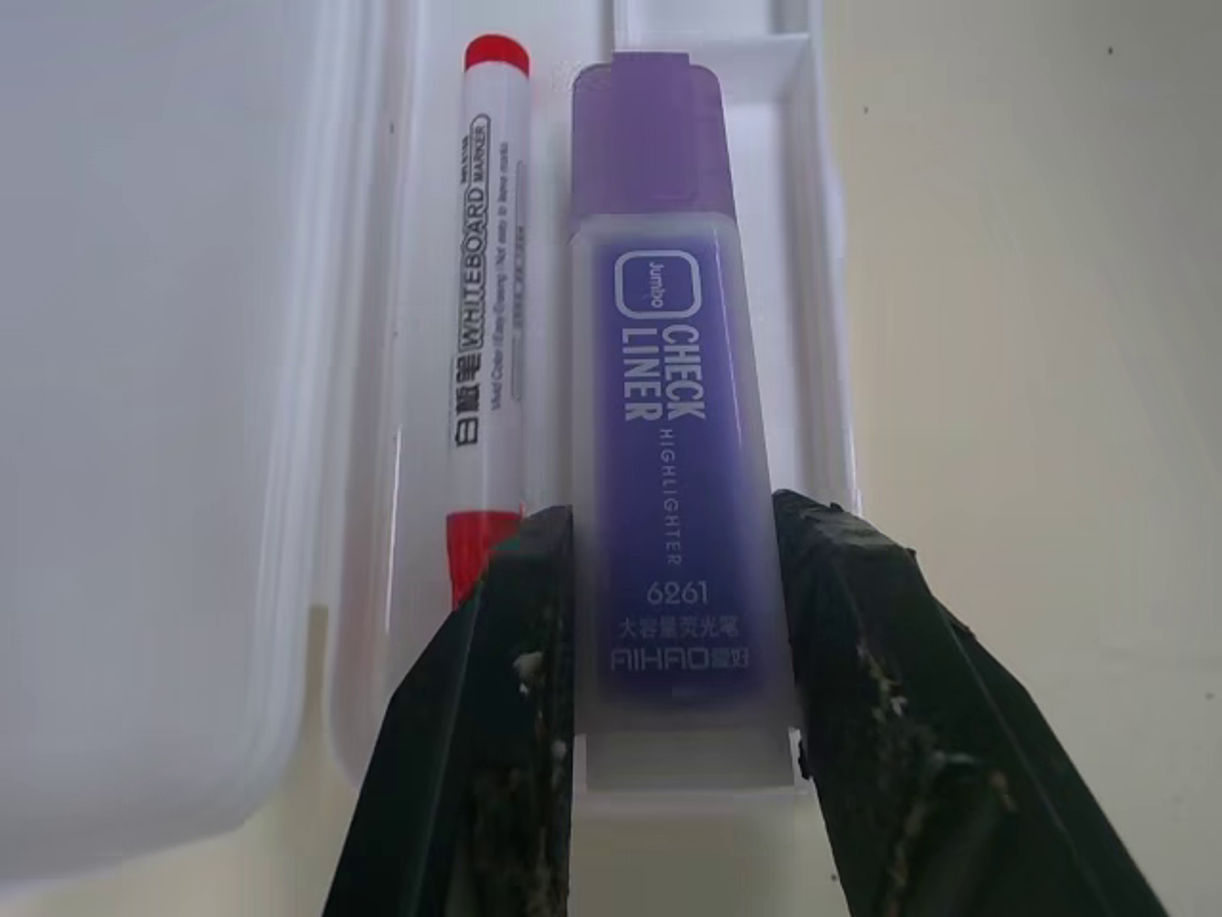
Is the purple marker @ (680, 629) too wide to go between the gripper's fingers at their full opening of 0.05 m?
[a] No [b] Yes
[a]
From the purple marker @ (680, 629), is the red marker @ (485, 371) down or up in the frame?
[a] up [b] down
[a]
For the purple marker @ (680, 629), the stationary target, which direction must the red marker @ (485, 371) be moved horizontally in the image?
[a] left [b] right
[b]
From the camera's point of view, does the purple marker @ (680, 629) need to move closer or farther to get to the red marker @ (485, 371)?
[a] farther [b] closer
[a]
